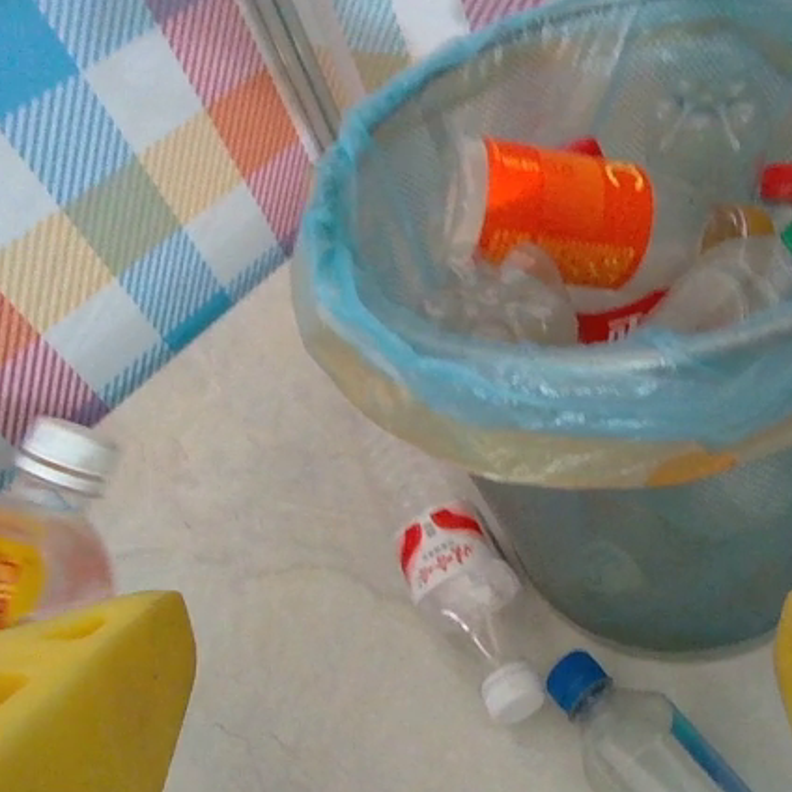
### In the camera's view, which direction should the gripper travel to get farther from the blue-cap bottle @ <632, 744>, right or left?
left

### If the picture loses rows of pixels from its bottom, does the blue-cap bottle @ <632, 744> outlast the red-label bottle @ <454, 566>?
no

### Suppose a detector swapped the horizontal pixel positions of the blue-cap bottle @ <632, 744> and the red-label bottle @ <454, 566>, with x growing rightward. Would the x-value it gives the red-label bottle @ <454, 566> be too small or too large?
too large

